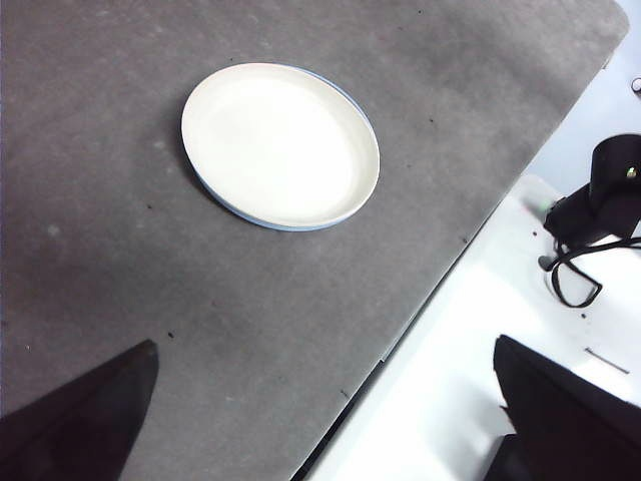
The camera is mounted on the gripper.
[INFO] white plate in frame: Yep.
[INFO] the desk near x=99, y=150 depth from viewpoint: 43.3 centimetres.
